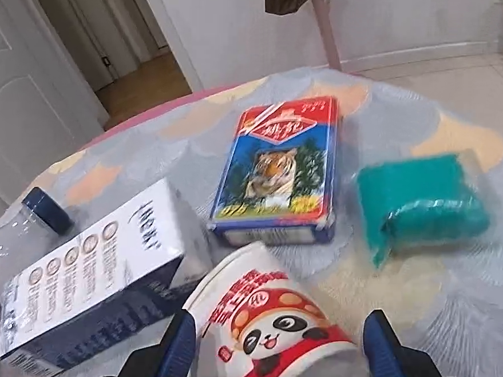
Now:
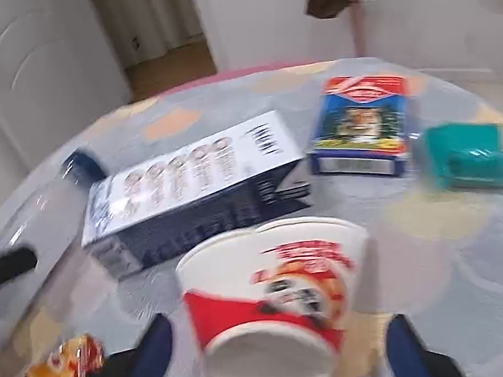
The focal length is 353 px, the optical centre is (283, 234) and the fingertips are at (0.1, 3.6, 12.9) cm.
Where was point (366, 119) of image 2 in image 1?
[280, 169]
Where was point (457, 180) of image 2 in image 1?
[402, 246]
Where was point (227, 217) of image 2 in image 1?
[128, 317]
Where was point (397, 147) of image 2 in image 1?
[316, 208]
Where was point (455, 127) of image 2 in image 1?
[396, 169]
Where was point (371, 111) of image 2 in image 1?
[287, 155]
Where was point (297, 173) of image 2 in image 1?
[186, 267]
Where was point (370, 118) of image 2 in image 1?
[285, 166]
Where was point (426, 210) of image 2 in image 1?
[362, 291]
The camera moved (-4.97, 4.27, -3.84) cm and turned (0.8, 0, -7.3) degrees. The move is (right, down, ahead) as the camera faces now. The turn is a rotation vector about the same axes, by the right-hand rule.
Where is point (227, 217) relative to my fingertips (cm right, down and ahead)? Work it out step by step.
In image 1: (128, 317)
Lens distortion: too large to triangulate
Depth by eye ≈ 18.9 cm
Right of the camera = (x − centre x) × depth / focal length = (227 − 283) × 18.9 / 353 = -3.0 cm
Down from the camera = (y − centre y) × depth / focal length = (217 − 234) × 18.9 / 353 = -0.9 cm
From the fingertips = (right, down, depth) − fingertips = (-3.0, -0.9, 18.9) − (0.1, 3.6, 12.9) = (-3.1, -4.5, 6.0) cm
Would the fingertips close on that exact spot? no
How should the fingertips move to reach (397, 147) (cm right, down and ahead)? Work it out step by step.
In image 1: (316, 208)
Lens distortion: too large to triangulate
Depth by eye ≈ 19.0 cm
Right of the camera ≈ 6.5 cm
Down from the camera ≈ -5.0 cm
From the fingertips = (right, down, depth) − fingertips = (6.5, -5.0, 19.0) − (0.1, 3.6, 12.9) = (6.4, -8.6, 6.1) cm
Would the fingertips close on that exact spot? no
